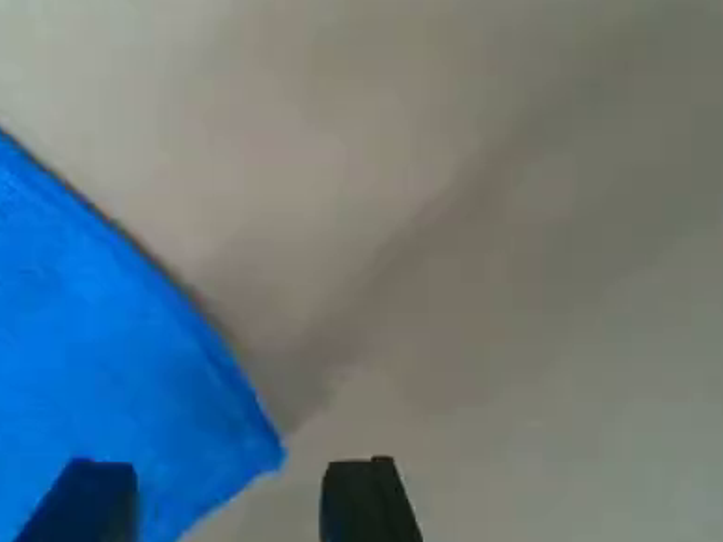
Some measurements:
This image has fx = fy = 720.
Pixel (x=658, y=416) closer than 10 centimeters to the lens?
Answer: No.
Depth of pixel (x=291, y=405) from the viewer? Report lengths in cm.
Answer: 19.7 centimeters.
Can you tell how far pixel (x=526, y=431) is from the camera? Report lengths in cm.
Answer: 20.5 centimeters.
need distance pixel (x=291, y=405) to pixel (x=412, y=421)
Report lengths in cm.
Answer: 3.4 centimeters.
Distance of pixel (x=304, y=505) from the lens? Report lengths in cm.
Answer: 20.9 centimeters.
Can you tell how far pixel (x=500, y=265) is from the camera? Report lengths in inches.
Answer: 7.3 inches.
